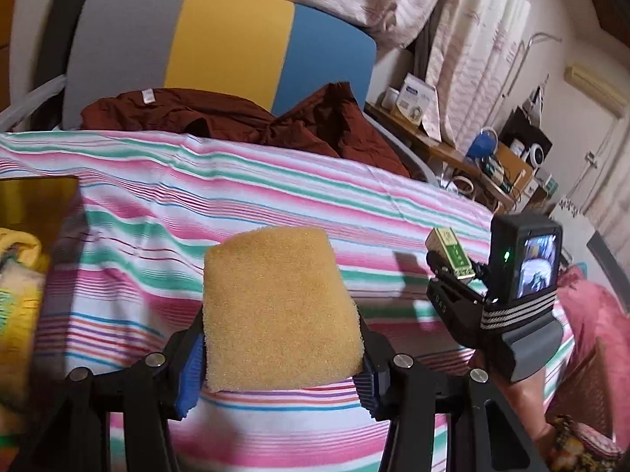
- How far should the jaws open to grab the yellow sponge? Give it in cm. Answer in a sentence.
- The yellow sponge has a width of 5.5 centimeters.
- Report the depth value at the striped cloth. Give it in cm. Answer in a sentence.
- The striped cloth sits 25.6 centimeters from the camera.
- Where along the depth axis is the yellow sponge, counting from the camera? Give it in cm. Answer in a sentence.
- The distance from the camera to the yellow sponge is 9.0 centimeters.
